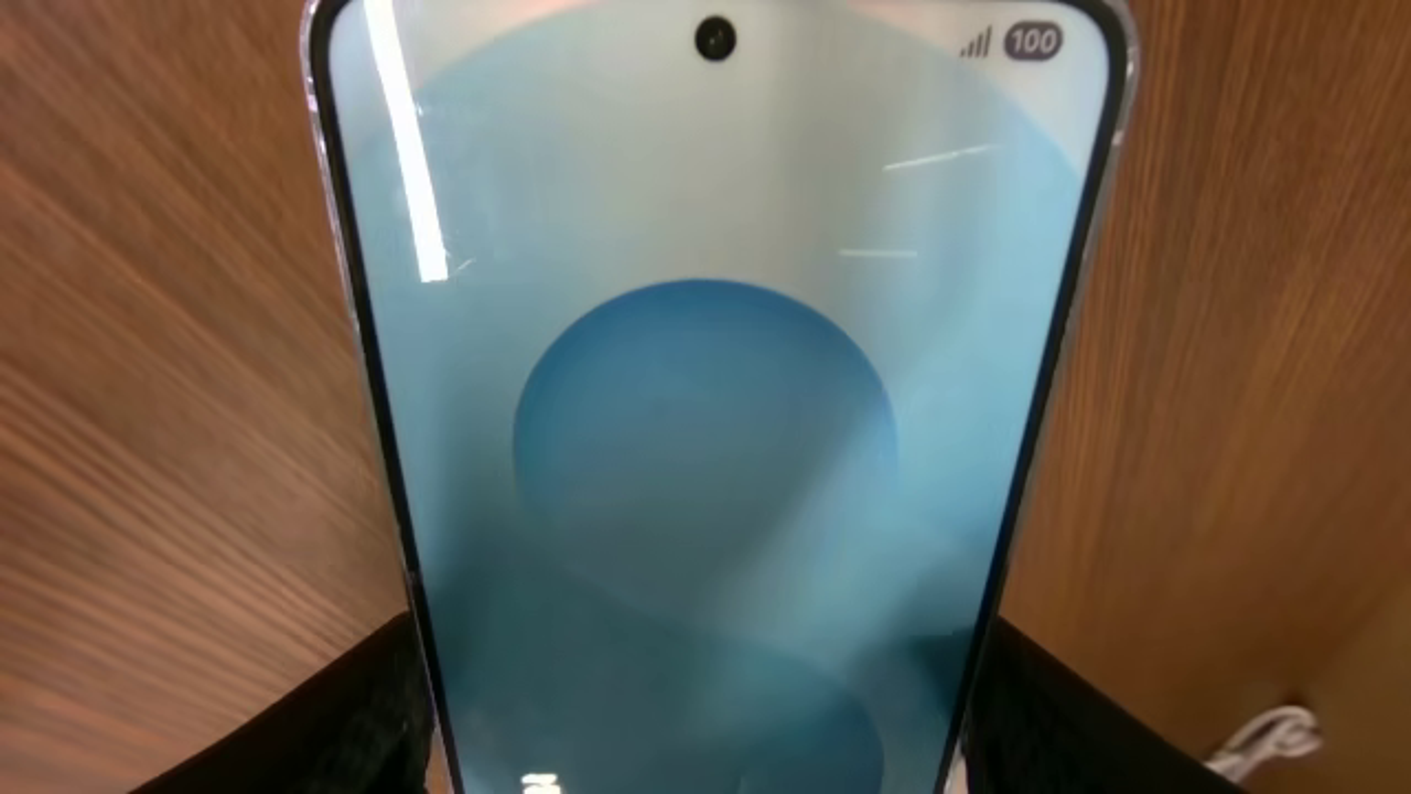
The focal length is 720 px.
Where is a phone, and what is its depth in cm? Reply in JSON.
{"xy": [713, 212], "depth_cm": 6.6}
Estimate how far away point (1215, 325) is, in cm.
24.3
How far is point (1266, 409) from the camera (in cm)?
28.8
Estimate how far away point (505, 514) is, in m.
0.080
